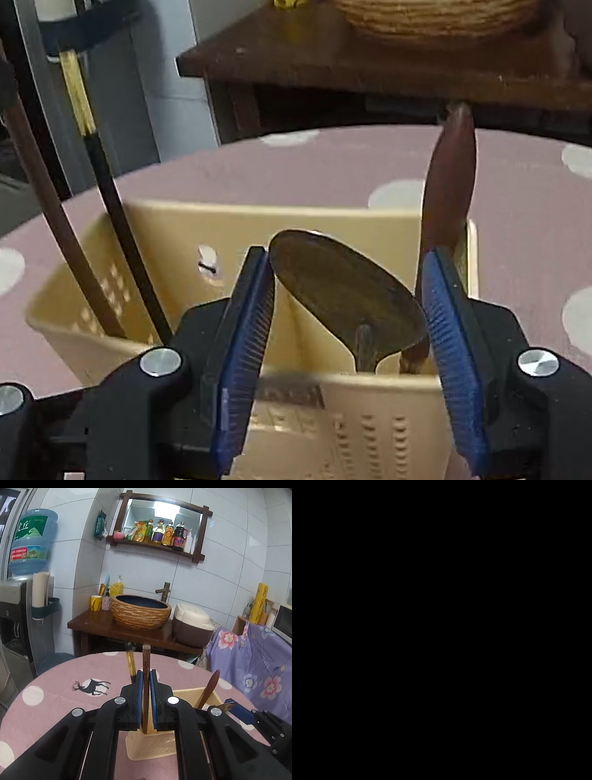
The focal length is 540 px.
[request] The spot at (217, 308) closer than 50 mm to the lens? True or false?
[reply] false
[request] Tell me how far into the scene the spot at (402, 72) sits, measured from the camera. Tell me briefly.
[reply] Estimated at 662 mm.
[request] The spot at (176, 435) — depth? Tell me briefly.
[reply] About 75 mm from the camera.
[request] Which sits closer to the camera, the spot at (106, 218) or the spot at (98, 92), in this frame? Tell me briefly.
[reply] Should be the spot at (106, 218).
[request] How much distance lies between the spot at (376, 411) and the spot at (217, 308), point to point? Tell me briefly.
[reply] Best guess: 63 mm.
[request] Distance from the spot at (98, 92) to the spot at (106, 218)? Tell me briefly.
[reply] Around 795 mm.
